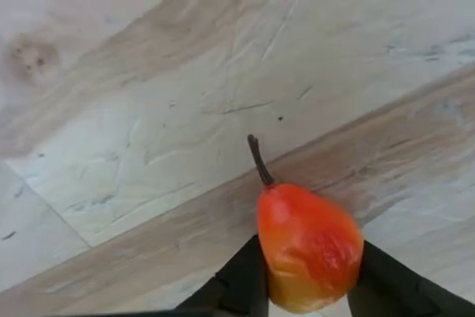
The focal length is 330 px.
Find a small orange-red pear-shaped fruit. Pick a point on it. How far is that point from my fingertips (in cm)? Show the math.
Where the fingertips would meet: pixel (307, 246), depth ≈ 11.0 cm
Small orange-red pear-shaped fruit: pixel (307, 247), depth ≈ 8.3 cm
Forward = object depth - fingertip depth = 8.3 - 11.0 = -2.7 cm
Right of the fingertips ≈ -0.2 cm
Down from the fingertips ≈ -0.4 cm
Total distance = √(forward² + right² + down²) = √((-2.7)² + (-0.2)² + (-0.4)²) = 2.7 cm
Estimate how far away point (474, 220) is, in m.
0.102
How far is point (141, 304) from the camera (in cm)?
12.6
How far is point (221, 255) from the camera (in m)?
0.113
